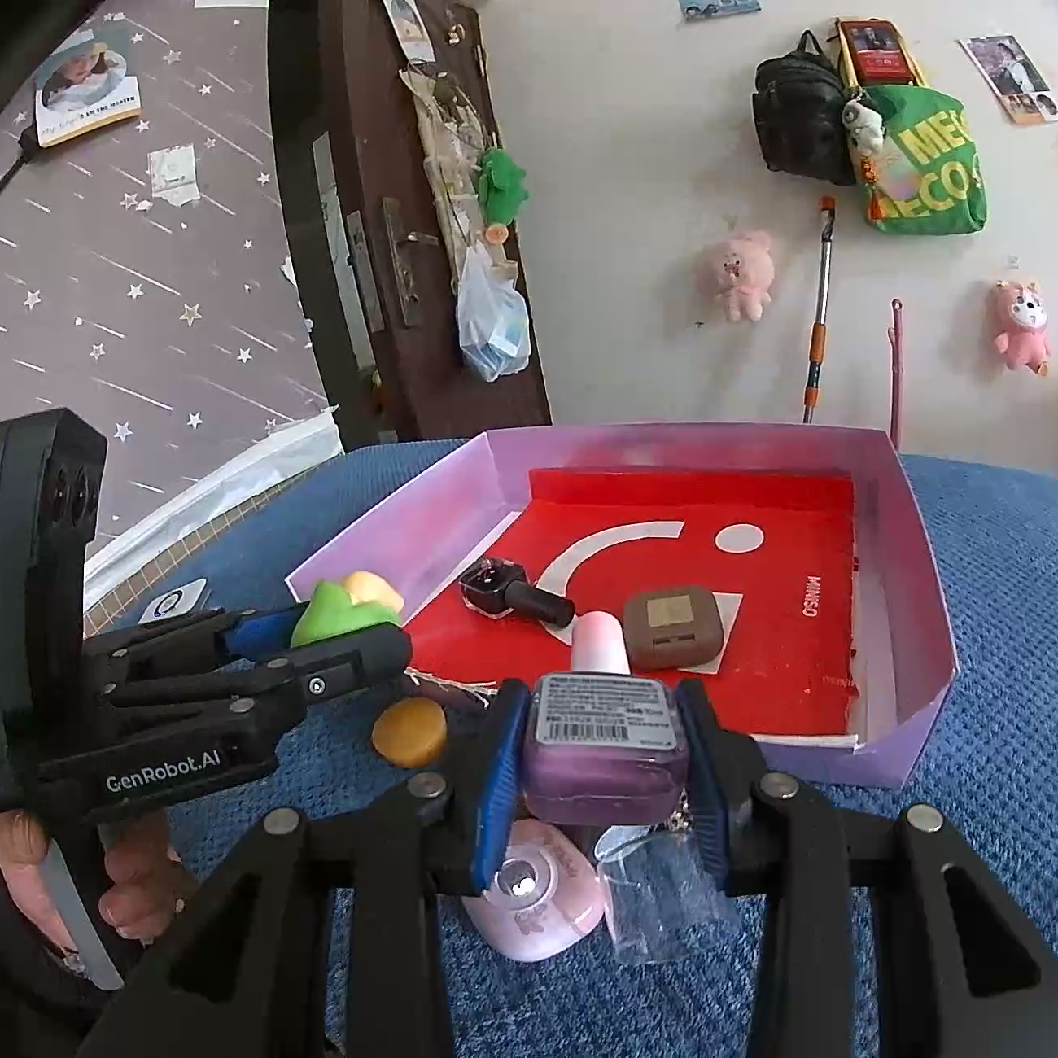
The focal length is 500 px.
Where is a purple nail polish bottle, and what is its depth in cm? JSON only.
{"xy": [603, 754], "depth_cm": 9.6}
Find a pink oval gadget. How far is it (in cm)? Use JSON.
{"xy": [534, 904], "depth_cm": 13.3}
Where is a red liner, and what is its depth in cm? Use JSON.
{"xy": [762, 530], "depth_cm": 32.7}
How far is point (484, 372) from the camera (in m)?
0.959
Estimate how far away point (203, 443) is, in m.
0.589
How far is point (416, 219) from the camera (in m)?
0.763
